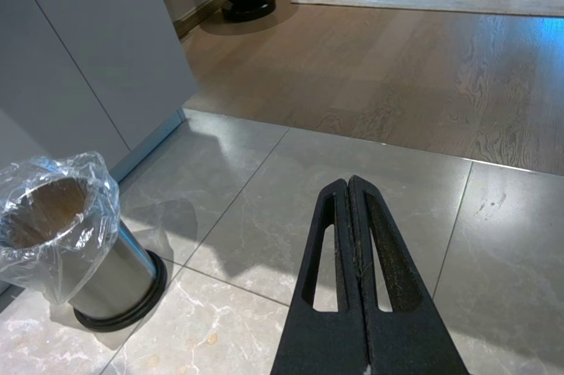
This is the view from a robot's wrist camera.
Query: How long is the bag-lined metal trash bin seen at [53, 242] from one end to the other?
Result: 40.1 centimeters
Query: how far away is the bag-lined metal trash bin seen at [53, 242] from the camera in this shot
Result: 67.4 centimeters
